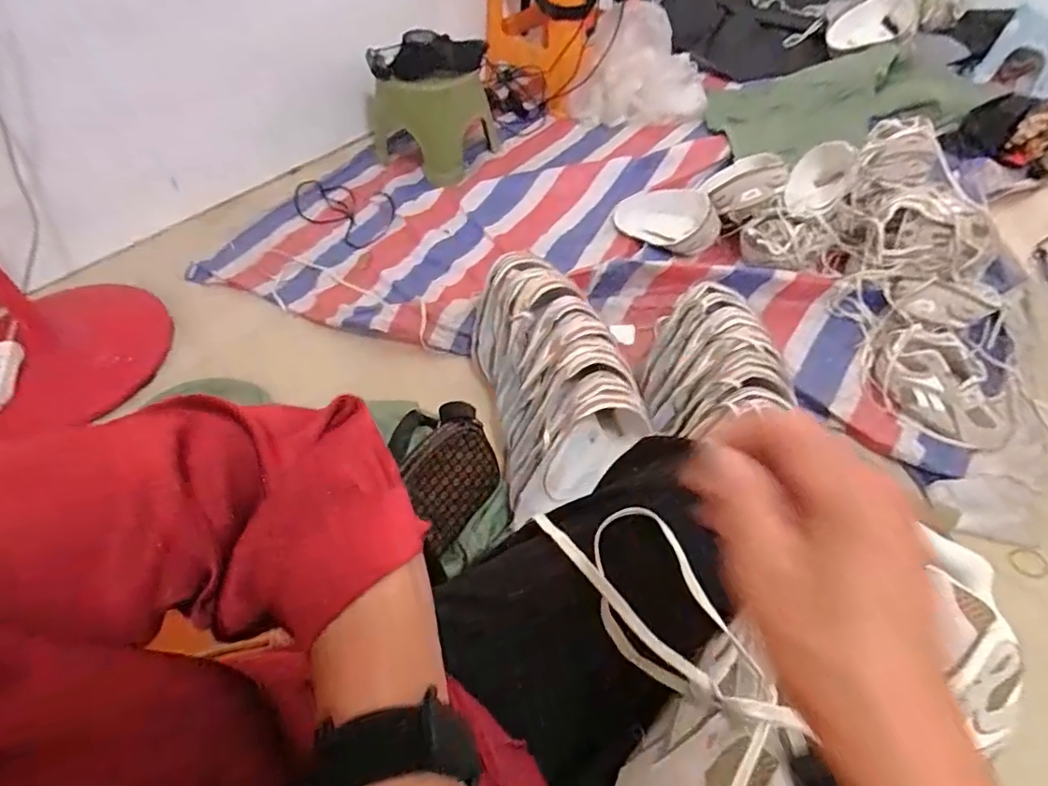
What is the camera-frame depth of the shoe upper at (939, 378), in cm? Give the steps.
Edges: (879, 327), (1000, 447)
Actual span across the line of sight ≈ 29.3 cm
Span in the image = √((1000 − 879)² + (447 − 327)²) = 170 px
Focal length ≈ 570 px
Depth = focal length × actual span ÷ span in the image = 570 × 29.3 ÷ 170 = 98.2 cm
